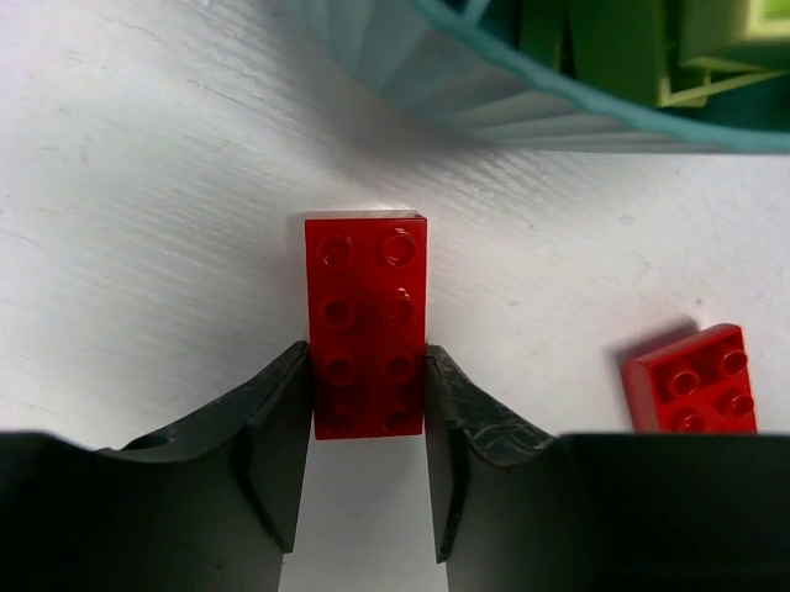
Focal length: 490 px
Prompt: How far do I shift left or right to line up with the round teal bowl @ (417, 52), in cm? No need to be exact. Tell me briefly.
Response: Should be 1 cm right.

